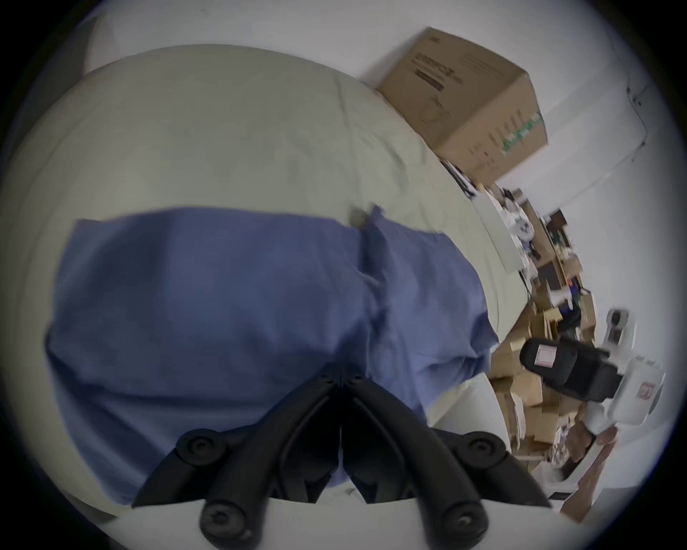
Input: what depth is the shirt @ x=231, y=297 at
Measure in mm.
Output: Measured from the camera, the shirt @ x=231, y=297 is 108 mm away.
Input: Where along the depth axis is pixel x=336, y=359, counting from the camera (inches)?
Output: The z-distance from the camera to pixel x=336, y=359 is 4.9 in.
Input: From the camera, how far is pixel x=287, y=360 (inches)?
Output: Pixel x=287, y=360 lies at roughly 4.5 in from the camera.
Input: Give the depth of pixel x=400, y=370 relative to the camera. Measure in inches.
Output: Pixel x=400, y=370 appears at a camera distance of 5.8 in.
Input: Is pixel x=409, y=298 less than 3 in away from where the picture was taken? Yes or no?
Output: No.
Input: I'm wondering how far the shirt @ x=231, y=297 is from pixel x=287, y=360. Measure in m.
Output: The distance separating pixel x=287, y=360 and the shirt @ x=231, y=297 is roughly 0.051 m.
